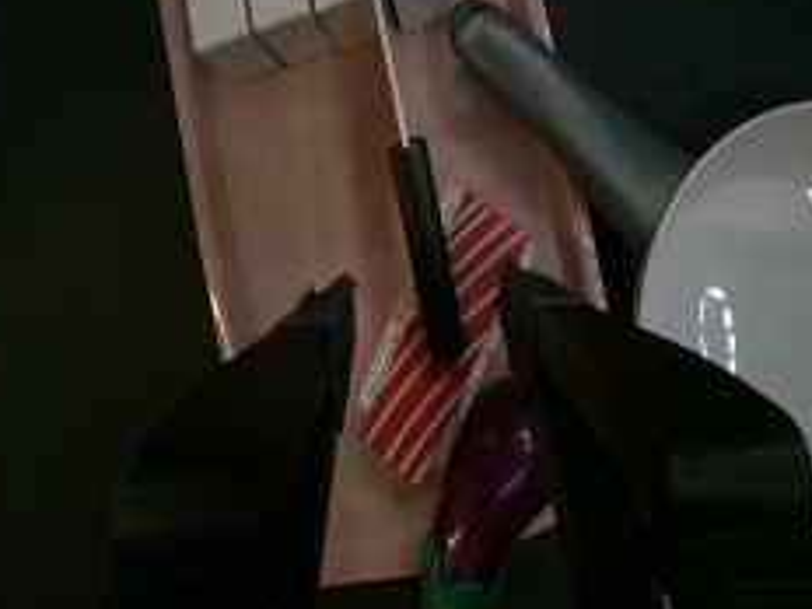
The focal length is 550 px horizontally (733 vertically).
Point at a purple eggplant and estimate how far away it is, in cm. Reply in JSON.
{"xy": [498, 481], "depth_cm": 18.0}
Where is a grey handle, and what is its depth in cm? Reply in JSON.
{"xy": [631, 173], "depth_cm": 18.3}
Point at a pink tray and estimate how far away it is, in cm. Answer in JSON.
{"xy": [292, 190], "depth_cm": 22.7}
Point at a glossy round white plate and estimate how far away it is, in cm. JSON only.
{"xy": [747, 267], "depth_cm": 19.3}
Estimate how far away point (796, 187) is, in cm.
18.9
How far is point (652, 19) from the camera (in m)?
0.207
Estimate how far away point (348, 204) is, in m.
0.223
